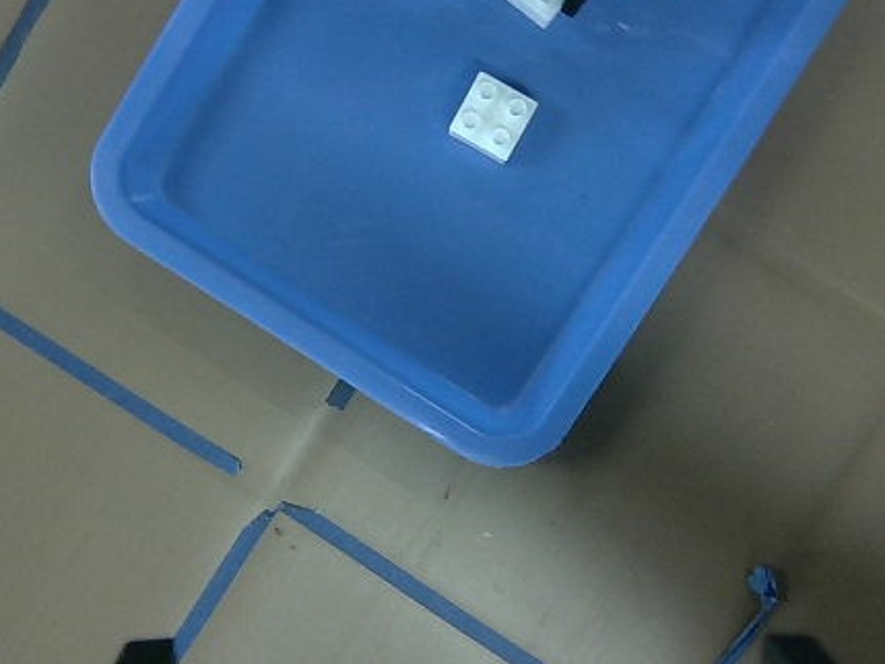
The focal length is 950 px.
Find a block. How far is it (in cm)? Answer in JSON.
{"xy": [492, 116], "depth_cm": 47.2}
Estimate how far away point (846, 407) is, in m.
0.48
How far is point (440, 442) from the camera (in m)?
0.49
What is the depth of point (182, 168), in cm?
48.0
